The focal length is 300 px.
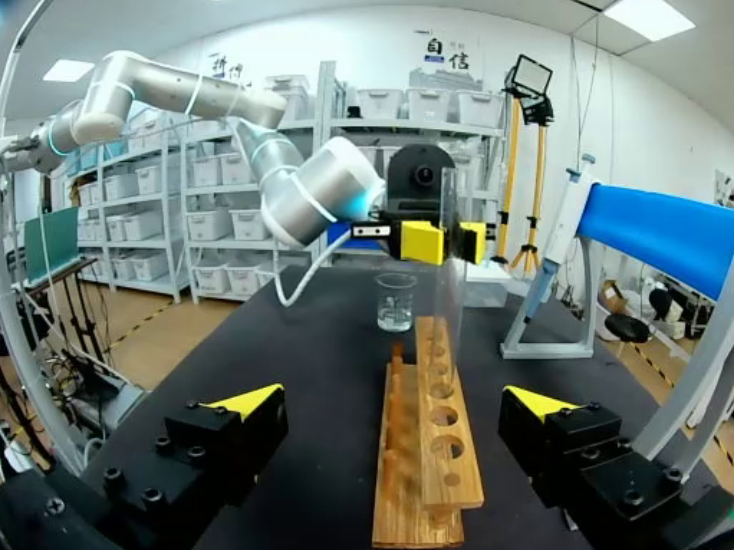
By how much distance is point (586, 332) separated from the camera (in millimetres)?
378

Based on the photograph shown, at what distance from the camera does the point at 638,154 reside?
6.062 ft

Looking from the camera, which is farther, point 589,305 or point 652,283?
point 652,283

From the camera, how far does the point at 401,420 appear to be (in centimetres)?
28.1

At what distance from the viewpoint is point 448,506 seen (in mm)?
126

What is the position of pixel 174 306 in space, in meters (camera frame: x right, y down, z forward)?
(-1.697, 0.257, 2.263)

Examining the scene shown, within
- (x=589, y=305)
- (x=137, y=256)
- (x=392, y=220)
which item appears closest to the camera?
(x=392, y=220)

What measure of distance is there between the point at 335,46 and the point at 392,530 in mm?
2838

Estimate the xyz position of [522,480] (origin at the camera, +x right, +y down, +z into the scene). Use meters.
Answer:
(0.137, 0.188, 0.203)

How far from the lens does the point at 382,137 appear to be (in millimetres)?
2140

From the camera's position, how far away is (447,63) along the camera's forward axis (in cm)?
195.9

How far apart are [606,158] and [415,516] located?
3034mm

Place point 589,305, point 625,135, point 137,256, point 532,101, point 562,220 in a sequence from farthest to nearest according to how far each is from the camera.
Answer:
point 137,256 > point 625,135 > point 532,101 > point 589,305 > point 562,220

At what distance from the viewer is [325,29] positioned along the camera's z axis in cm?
197.8

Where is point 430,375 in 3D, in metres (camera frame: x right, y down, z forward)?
(0.050, 0.081, 0.231)

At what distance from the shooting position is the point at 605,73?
1.680 m

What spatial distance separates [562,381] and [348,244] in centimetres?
170.5

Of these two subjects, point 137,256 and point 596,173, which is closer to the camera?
point 596,173

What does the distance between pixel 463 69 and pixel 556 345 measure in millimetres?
2409

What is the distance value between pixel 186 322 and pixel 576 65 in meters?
3.946

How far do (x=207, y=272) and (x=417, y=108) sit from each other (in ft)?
6.384

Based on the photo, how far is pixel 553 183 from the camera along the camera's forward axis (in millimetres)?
2121

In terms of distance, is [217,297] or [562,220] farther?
[217,297]
